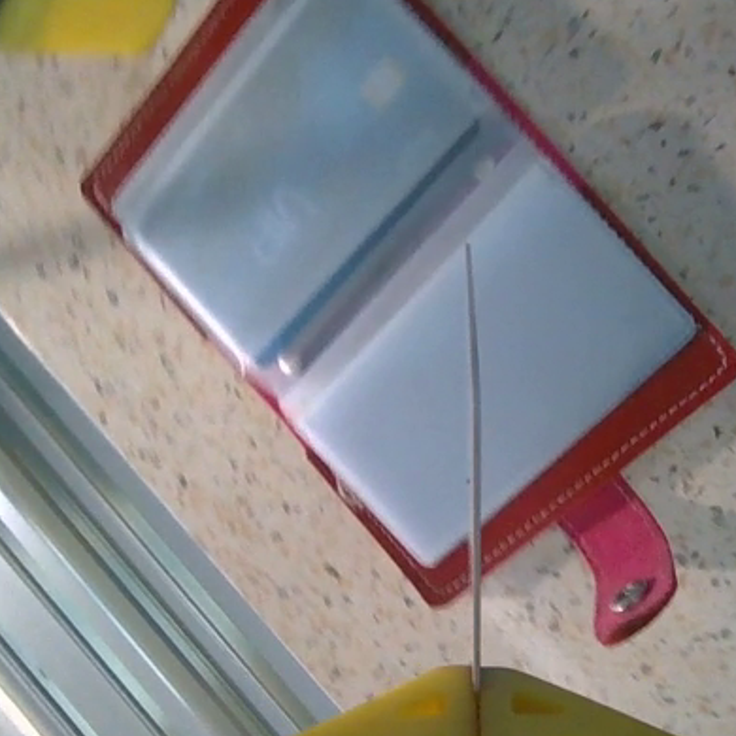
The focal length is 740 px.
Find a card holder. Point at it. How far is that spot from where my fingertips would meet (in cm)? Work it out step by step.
Where the fingertips would meet: at (479, 706), depth: about 9.3 cm
Card holder: at (304, 180), depth: about 18.6 cm
Forward = object depth - fingertip depth = 18.6 - 9.3 = 9.3 cm
Right of the fingertips: about -4.3 cm
Down from the fingertips: about -9.8 cm
Straight-line distance = sqrt(forward^2 + right^2 + down^2) = sqrt(9.3^2 + (-4.3)^2 + (-9.8)^2) = 14.2 cm
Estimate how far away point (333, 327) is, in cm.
19.1
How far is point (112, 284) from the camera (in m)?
0.219
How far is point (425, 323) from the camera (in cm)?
18.5
